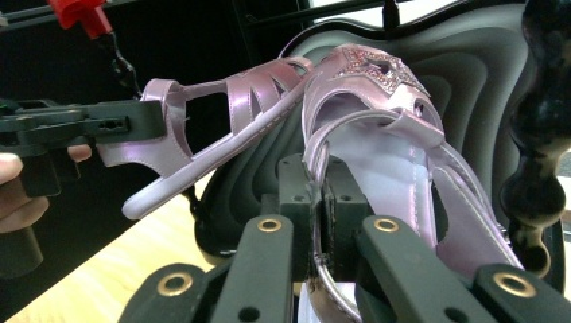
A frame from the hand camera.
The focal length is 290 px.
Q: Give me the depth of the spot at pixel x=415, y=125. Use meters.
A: 0.106 m
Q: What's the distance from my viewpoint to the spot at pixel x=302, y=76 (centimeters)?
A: 21.3 cm
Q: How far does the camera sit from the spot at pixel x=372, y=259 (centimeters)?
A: 6.4 cm
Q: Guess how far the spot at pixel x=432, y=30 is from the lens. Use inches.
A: 10.7 in
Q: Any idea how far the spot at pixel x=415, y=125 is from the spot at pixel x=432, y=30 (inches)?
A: 8.6 in
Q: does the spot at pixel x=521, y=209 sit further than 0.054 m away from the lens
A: yep
